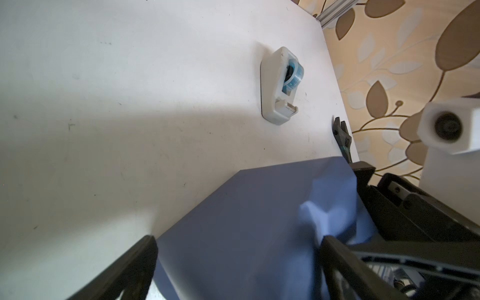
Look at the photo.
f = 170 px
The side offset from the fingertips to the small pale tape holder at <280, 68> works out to 7 cm right.
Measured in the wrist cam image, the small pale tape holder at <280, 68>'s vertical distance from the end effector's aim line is 8 cm up.
